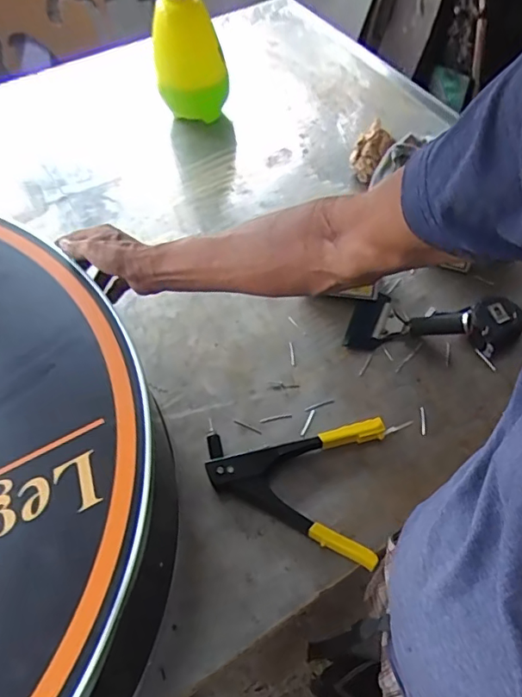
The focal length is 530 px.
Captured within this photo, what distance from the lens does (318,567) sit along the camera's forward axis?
58.2 centimetres

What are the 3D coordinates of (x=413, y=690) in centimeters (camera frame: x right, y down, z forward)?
(11.4, 25.4, 34.3)

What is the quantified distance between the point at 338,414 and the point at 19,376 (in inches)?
15.30

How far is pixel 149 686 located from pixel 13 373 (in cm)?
36.1

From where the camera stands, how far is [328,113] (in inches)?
48.02

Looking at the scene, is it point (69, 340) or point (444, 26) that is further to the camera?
point (444, 26)

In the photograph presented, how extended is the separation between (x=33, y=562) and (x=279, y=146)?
0.906 meters

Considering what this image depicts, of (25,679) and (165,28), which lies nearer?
(25,679)

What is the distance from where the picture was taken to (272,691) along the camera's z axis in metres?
1.111

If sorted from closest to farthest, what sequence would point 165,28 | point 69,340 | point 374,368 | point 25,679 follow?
point 25,679
point 69,340
point 374,368
point 165,28

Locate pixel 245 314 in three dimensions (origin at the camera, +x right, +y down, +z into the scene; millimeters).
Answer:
(-20, -43, 848)

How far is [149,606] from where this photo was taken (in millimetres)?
561

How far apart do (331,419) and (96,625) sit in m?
0.402

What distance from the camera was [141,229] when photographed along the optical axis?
38.96 inches

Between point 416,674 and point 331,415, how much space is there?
15.94 inches

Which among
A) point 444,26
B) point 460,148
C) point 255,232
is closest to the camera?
point 460,148

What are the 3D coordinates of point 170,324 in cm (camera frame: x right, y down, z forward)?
(-13.3, -2.7, 84.3)

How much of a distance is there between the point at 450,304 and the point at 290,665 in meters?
0.919

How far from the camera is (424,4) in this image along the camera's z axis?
1.931 metres

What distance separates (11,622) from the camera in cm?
42.7

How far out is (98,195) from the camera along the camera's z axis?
3.424ft

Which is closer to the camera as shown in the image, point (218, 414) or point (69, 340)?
point (69, 340)

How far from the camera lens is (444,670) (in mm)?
312
